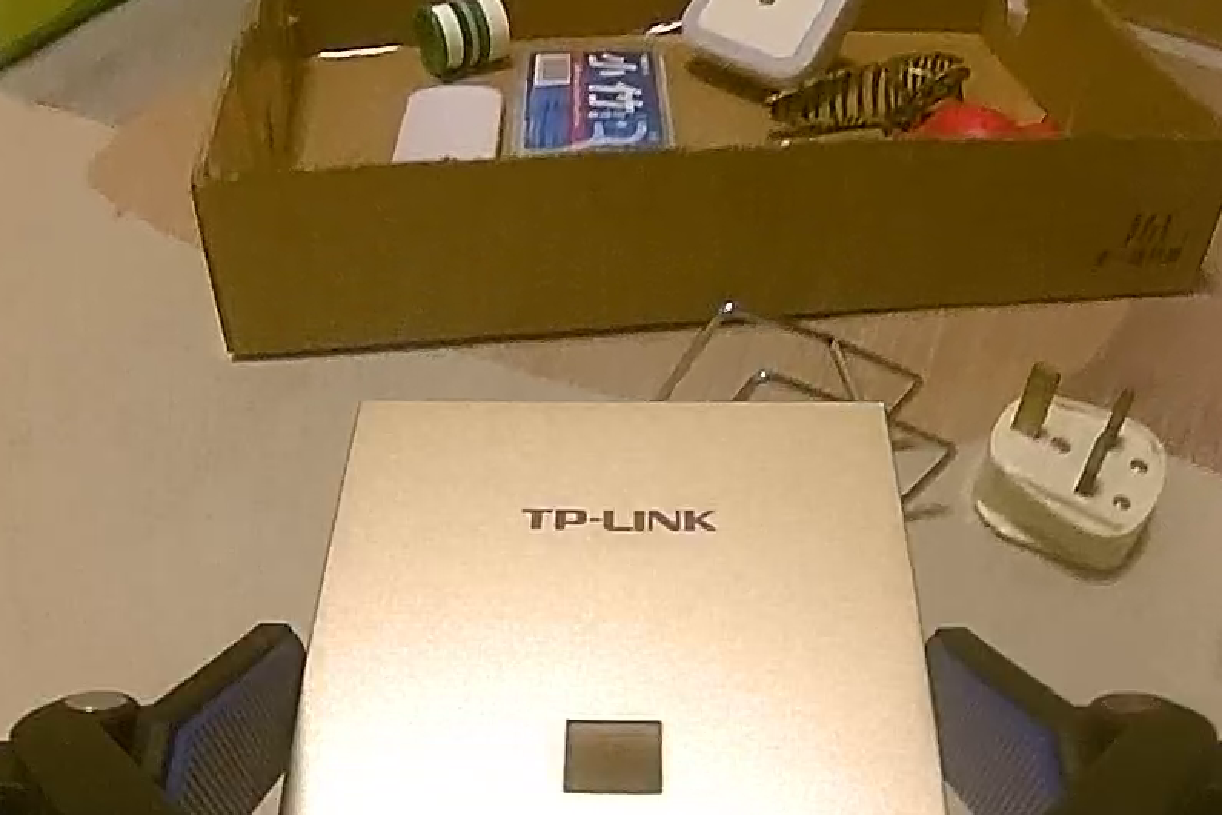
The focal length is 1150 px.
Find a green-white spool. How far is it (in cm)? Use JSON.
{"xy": [466, 26], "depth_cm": 46.6}
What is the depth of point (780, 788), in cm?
13.0
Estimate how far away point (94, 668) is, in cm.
25.7
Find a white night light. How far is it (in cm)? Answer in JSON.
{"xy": [773, 0], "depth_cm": 46.0}
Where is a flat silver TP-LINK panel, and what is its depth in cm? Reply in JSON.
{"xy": [632, 592], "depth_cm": 15.0}
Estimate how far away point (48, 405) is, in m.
0.327
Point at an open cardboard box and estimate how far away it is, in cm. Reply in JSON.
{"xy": [709, 269], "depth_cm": 34.4}
